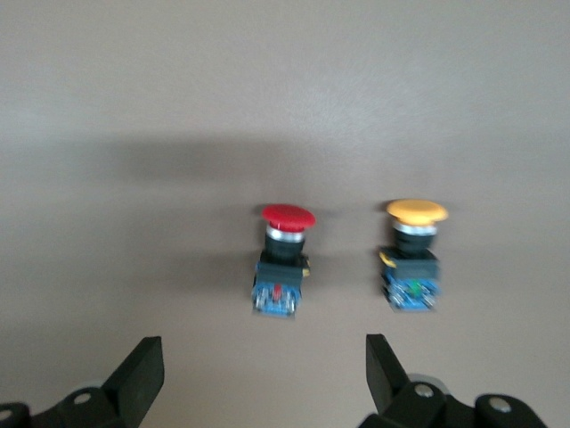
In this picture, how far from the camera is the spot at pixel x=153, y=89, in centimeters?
Roughly 23.7 cm from the viewpoint.
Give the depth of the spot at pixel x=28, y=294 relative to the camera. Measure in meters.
Estimated at 0.274 m.
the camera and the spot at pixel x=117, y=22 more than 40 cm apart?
no
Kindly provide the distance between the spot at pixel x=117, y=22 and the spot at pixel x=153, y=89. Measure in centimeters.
It's about 4.7 cm.
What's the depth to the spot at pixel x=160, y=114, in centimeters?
24.1 cm or so.
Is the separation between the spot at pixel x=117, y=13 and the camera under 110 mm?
no
